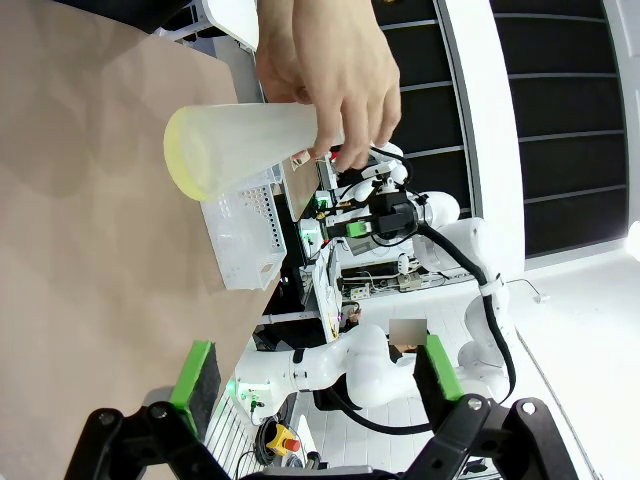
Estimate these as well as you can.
Using depth, how far is the spot at pixel (494, 43) from the spot at pixel (42, 365)? Roughly is fine.
480 cm
The spot at pixel (24, 89) — depth? Roughly is fine.
23 cm
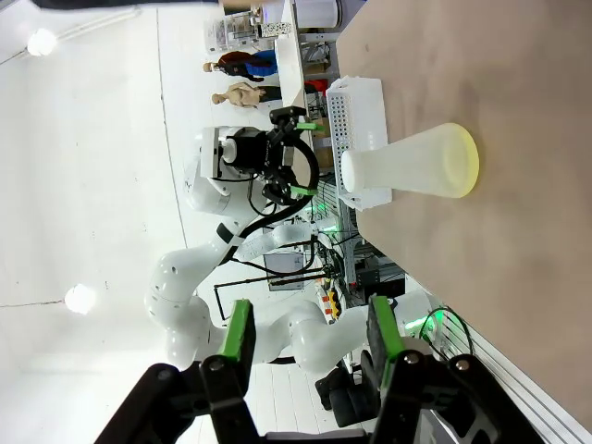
Using depth, how far is the spot at pixel (147, 202) from the spot at pixel (397, 258)? Roughly is fine.
412 cm
The spot at pixel (397, 258) — depth? Roughly is fine.
73 cm
